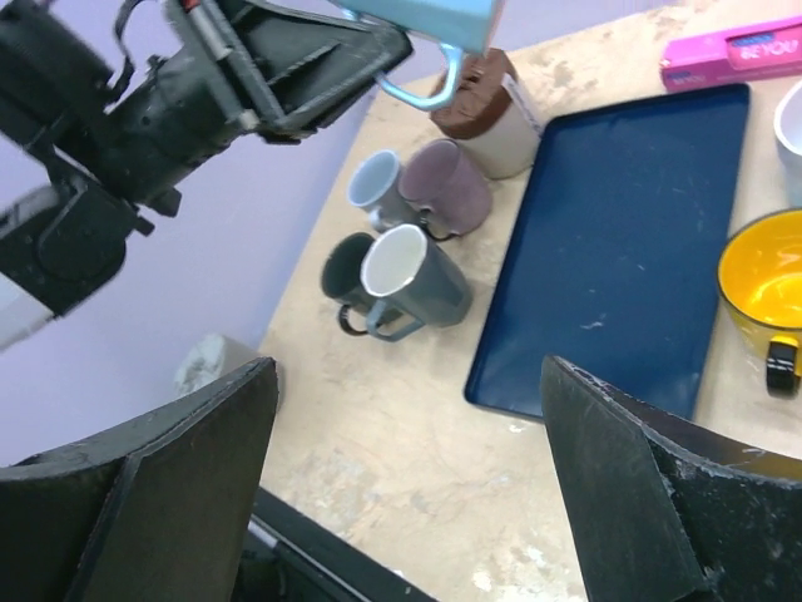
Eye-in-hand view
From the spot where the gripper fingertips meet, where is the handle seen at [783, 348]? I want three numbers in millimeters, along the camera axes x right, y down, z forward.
(231, 6, 150)
